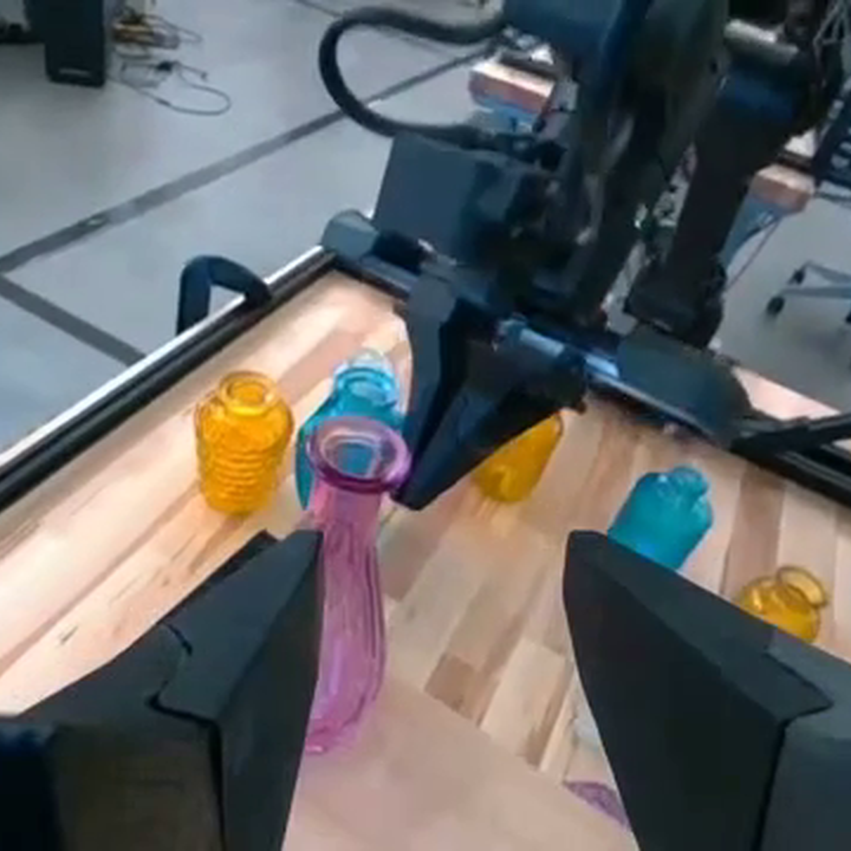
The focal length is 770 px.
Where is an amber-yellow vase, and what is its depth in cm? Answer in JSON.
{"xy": [242, 412], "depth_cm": 54.5}
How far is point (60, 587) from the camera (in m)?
0.52
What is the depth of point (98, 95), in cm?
333.0
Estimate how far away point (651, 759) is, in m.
0.08
